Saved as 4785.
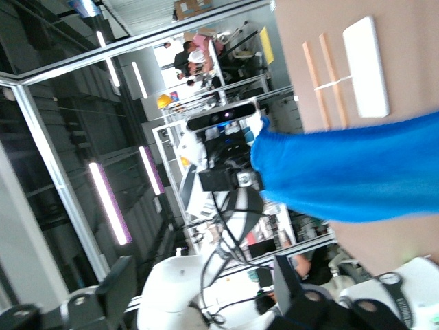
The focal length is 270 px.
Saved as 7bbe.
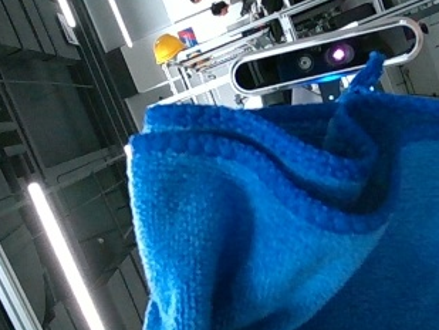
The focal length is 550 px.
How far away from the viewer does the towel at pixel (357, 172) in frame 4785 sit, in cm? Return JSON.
{"answer_cm": 25.1}
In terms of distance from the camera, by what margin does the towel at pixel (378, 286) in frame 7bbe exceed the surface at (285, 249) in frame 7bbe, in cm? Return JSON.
{"answer_cm": 2.1}
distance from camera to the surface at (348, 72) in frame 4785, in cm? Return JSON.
{"answer_cm": 75.6}
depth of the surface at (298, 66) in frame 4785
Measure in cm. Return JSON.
{"answer_cm": 109.3}
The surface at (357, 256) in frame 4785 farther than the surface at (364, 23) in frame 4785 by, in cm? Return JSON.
{"answer_cm": 48.6}
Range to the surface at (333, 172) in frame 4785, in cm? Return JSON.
{"answer_cm": 26.1}
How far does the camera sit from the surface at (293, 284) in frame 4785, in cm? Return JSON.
{"answer_cm": 11.9}
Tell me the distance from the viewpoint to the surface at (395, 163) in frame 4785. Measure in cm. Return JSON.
{"answer_cm": 23.6}
